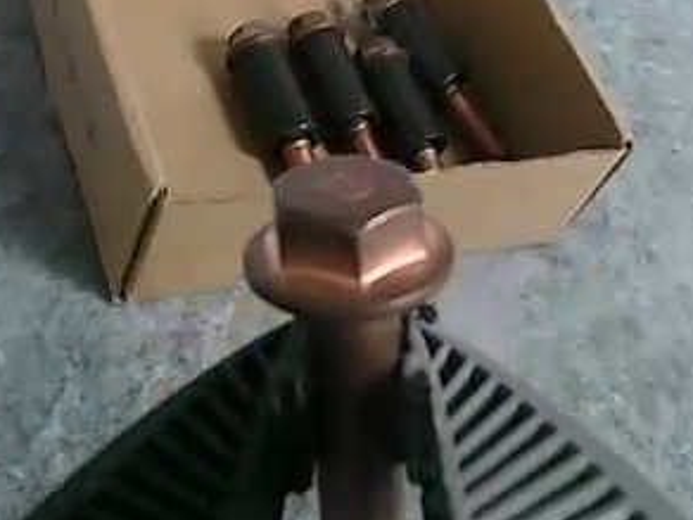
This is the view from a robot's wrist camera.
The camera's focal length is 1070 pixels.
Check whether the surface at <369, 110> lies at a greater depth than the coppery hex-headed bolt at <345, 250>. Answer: yes
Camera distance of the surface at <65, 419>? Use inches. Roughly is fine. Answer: Looks like 10 in.
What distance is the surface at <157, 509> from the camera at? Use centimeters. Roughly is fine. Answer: 10 cm or so.
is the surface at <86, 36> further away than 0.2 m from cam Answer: yes
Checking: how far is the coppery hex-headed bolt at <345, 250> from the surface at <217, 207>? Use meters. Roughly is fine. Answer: roughly 0.16 m
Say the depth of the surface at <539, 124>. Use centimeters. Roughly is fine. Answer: I'd say 35 cm.
